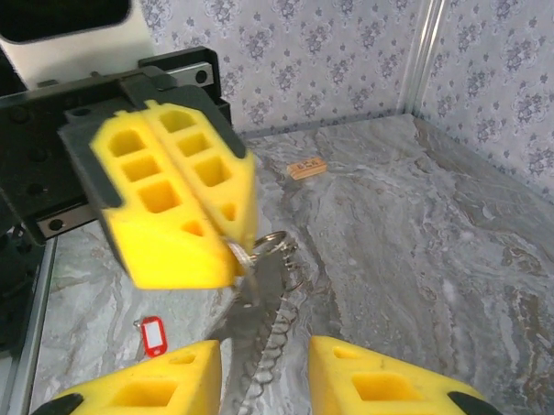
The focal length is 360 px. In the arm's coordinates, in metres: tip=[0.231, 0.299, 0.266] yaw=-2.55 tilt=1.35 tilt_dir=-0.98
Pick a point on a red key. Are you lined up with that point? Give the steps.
Red key: pixel (153, 334)
Going straight down, the gripper lands: below the image
Offset right in the image ≈ -0.112 m
Offset up in the image ≈ 0.172 m
Image right, in the arm's axes = (cos(yaw), sin(yaw)) = (cos(-2.55), sin(-2.55)) = (-0.830, -0.558)
Image up, in the arm's axes = (-sin(yaw), cos(yaw)) = (0.558, -0.830)
Move = offset right × image right + offset up × image up = -0.112 × (-0.830, -0.558) + 0.172 × (0.558, -0.830) = (0.189, -0.080) m
Goal = tip + move = (0.231, 0.299) + (0.189, -0.080) = (0.420, 0.219) m
Length of the move = √(0.189² + (-0.080)²) = 0.205 m
Lined up (within 0.02 m)? 0.205 ≥ 0.02, so no
